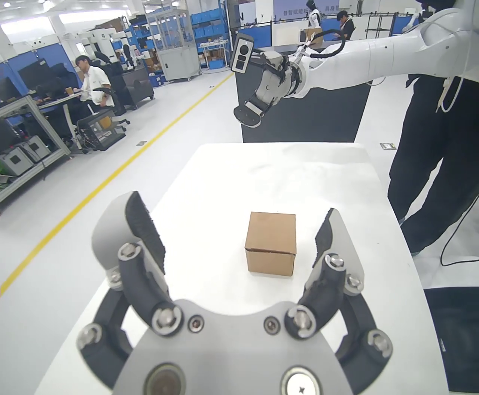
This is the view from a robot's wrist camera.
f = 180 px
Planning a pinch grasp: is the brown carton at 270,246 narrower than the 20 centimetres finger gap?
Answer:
yes
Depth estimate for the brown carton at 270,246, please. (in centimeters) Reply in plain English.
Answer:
Estimated at 28.5 centimetres.
